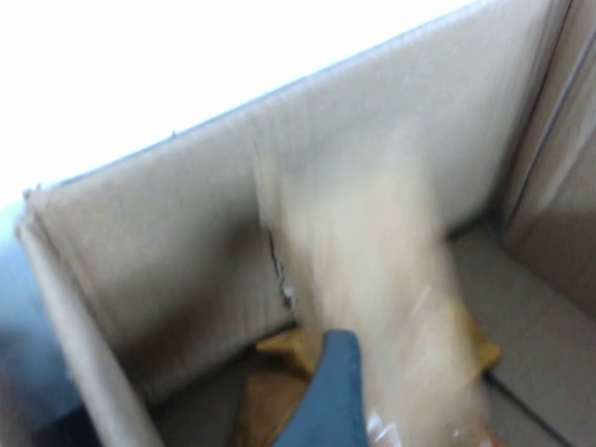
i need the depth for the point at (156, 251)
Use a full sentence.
From where the picture was taken, the point at (156, 251) is about 24.5 cm away.

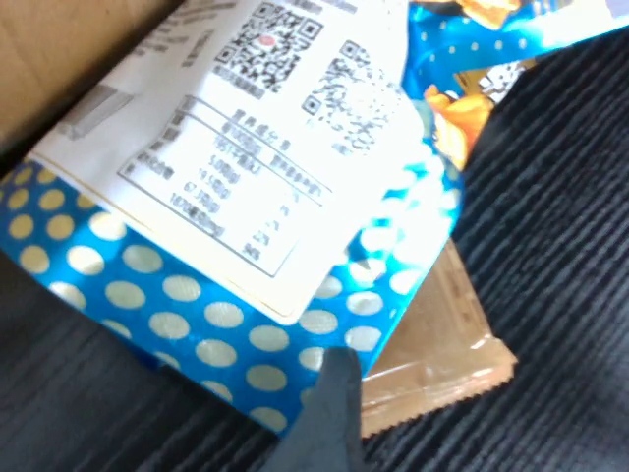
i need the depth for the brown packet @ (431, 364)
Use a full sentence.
From where the picture was taken, the brown packet @ (431, 364) is about 17.1 cm away.

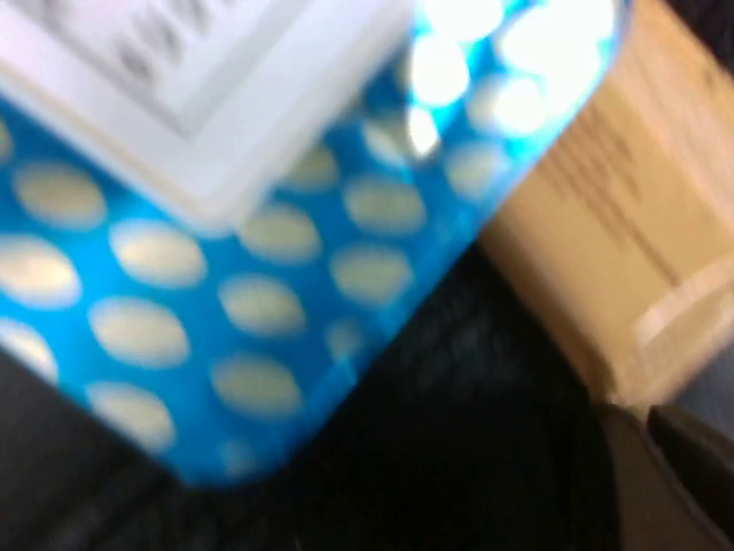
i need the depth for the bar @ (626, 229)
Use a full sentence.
From where the picture was taken, the bar @ (626, 229) is about 10.8 cm away.

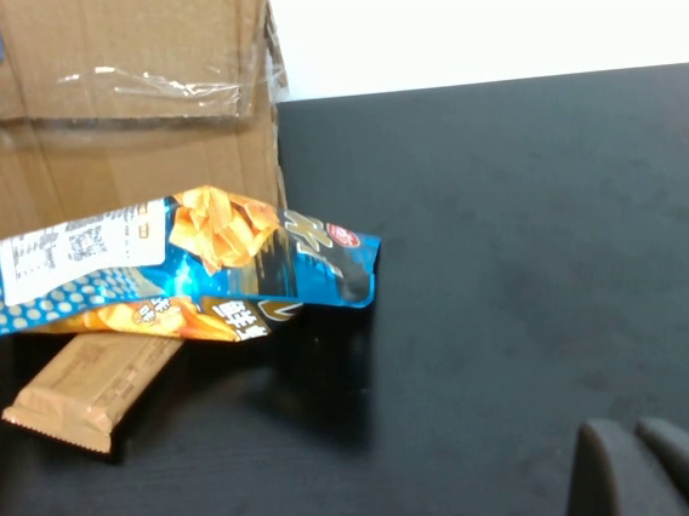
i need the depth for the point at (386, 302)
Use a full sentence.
From where the picture was taken, the point at (386, 302) is about 43.0 cm away.

